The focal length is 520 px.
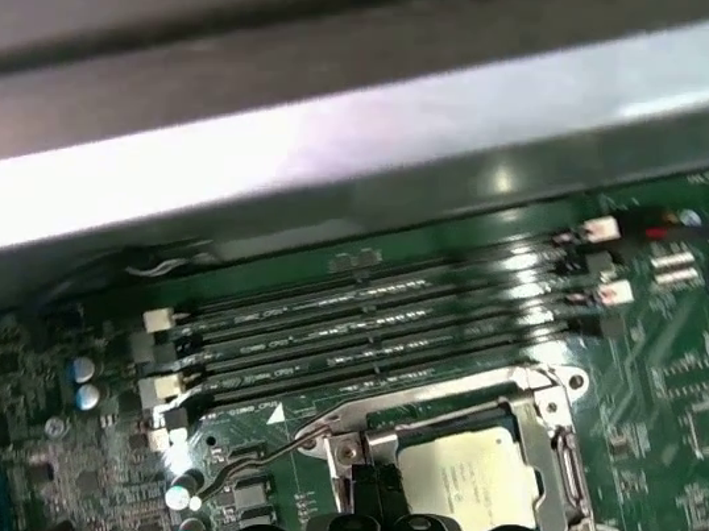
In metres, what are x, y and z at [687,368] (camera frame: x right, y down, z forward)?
(0.116, 0.036, 0.181)

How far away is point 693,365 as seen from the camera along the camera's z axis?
0.596 feet

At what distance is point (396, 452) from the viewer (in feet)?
0.555

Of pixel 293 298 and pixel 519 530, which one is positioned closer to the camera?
pixel 519 530

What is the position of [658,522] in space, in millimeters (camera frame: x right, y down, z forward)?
(105, 89, 178)

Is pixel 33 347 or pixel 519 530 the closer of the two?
pixel 519 530

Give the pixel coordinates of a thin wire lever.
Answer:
(265, 456)

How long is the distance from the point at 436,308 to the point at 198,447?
0.305 feet

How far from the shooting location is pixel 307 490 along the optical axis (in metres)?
0.174

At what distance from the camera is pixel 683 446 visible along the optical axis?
0.180m

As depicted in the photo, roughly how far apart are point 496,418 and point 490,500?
2.6 centimetres

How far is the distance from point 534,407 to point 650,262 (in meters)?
0.066

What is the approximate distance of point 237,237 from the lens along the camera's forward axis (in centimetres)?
16.6

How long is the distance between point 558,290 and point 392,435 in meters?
0.074

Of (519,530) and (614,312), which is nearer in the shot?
(519,530)

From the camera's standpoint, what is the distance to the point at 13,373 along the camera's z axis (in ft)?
0.569

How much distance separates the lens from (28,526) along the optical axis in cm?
17.1

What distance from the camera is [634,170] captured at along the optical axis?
0.542 feet
